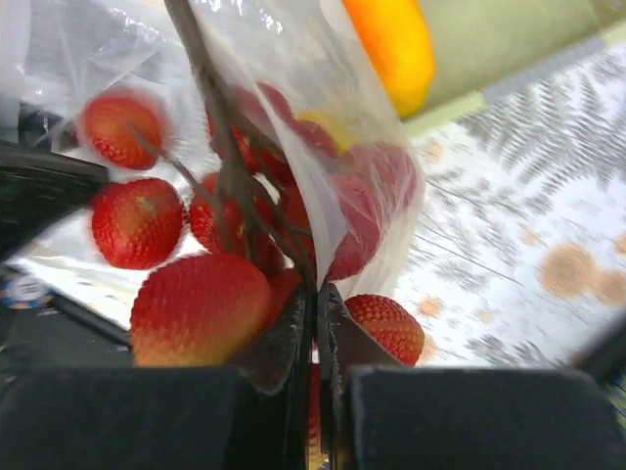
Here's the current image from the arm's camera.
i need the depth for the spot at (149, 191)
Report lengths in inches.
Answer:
6.5 in.
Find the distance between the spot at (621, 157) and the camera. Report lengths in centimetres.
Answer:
34.2 cm.
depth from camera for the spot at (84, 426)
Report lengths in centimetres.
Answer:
3.1 cm.
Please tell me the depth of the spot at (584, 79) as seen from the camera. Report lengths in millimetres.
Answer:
339 mm.
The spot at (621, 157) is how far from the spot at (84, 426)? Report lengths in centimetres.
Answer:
42.0 cm.
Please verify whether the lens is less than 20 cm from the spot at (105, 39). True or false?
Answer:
False.
